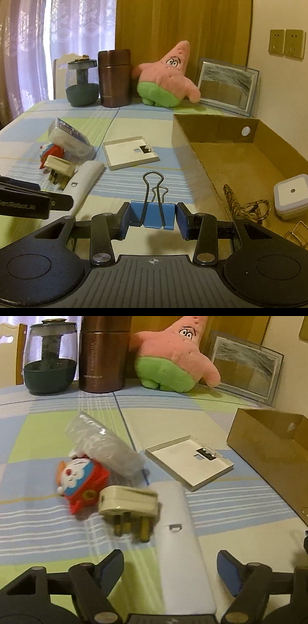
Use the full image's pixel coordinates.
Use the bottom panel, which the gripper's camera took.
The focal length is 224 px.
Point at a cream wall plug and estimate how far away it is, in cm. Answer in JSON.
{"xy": [129, 508], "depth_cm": 17.1}
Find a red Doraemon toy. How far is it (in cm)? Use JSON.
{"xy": [80, 484], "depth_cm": 17.8}
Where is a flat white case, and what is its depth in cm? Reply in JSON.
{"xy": [188, 462], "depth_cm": 28.7}
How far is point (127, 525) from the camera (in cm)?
19.1
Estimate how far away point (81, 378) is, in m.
0.404
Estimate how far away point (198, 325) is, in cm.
41.4
